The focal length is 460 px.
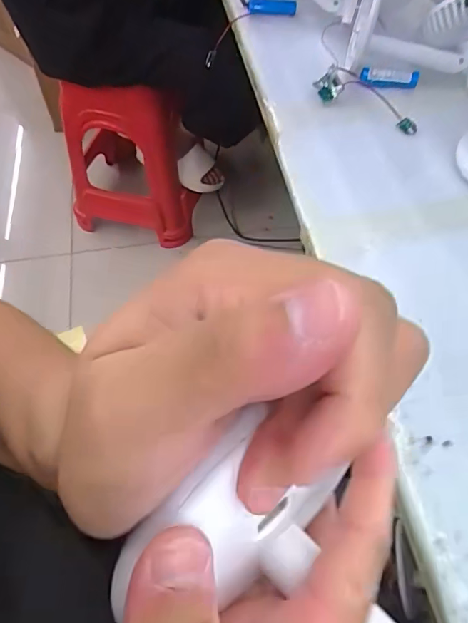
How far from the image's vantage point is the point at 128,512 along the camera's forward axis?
0.112 m

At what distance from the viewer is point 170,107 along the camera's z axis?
1133mm

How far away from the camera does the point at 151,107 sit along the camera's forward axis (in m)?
1.140

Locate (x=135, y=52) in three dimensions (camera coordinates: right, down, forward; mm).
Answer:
(-227, -594, 1063)

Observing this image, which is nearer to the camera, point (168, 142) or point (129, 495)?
point (129, 495)

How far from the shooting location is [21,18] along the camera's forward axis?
3.618ft

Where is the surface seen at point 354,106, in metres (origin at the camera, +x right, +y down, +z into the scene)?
(0.138, -0.235, 0.532)

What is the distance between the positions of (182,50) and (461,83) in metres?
0.726

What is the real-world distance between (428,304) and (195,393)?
0.323 meters

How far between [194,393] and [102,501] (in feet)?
0.134

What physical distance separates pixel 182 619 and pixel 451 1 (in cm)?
58.5

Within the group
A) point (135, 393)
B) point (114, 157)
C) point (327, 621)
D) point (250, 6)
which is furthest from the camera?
point (114, 157)

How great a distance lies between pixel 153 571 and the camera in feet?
0.364

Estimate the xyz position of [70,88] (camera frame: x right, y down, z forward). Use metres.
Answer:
(-0.413, -0.567, 1.176)

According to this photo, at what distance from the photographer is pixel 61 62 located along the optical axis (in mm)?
1159

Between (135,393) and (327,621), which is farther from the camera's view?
(327,621)

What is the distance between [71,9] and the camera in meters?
1.002

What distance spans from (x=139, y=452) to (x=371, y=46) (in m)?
0.569

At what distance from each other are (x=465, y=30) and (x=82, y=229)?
127.4cm

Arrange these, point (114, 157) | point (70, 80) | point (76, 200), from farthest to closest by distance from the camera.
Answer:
1. point (114, 157)
2. point (76, 200)
3. point (70, 80)

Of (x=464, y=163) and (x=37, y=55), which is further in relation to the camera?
(x=37, y=55)

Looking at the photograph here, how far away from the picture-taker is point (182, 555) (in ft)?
0.367

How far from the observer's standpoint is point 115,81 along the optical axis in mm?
1132
